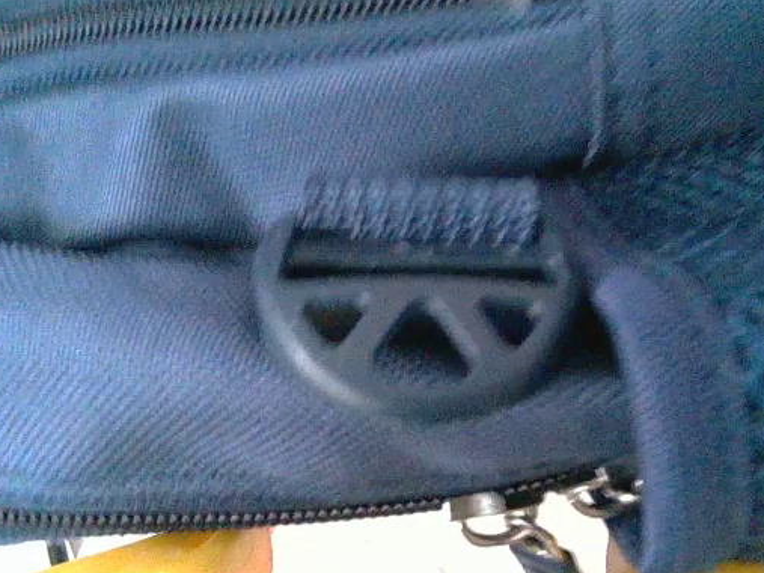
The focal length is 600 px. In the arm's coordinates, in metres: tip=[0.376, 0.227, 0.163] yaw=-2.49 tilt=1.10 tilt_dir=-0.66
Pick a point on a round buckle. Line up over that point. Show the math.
Round buckle: at (410, 318)
Going straight down, the gripper lands at: (441, 541)
Gap right in the image ~ 0.017 m (measured in the arm's xy plane; from this camera angle, the point appears left of the landing spot)
Gap up in the image ~ 0.012 m
Image right, in the arm's axes = (cos(yaw), sin(yaw)) = (cos(-2.49), sin(-2.49)) = (-0.795, -0.606)
Image up, in the arm's axes = (-sin(yaw), cos(yaw)) = (0.606, -0.795)
Move = gap right * image right + gap up * image up = 0.017 * (-0.795, -0.606) + 0.012 * (0.606, -0.795) = (-0.006, -0.020) m
Goal = tip + move = (0.376, 0.227) + (-0.006, -0.020) = (0.370, 0.207) m
Length of the move = sqrt((-0.006)**2 + (-0.020)**2) = 0.021 m
Lined up already (within 0.02 m)? 0.021 >= 0.02, so no
